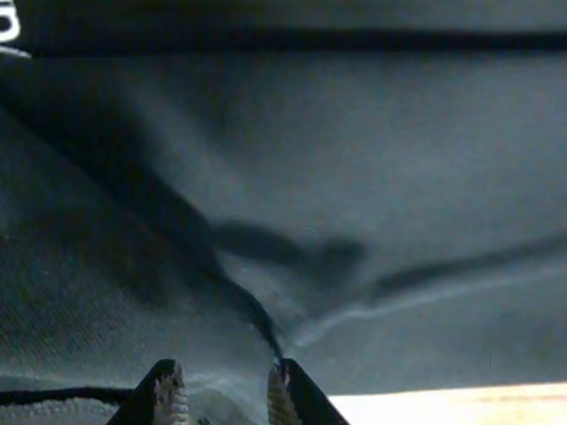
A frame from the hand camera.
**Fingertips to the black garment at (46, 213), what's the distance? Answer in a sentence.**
I'd put it at 59 mm.

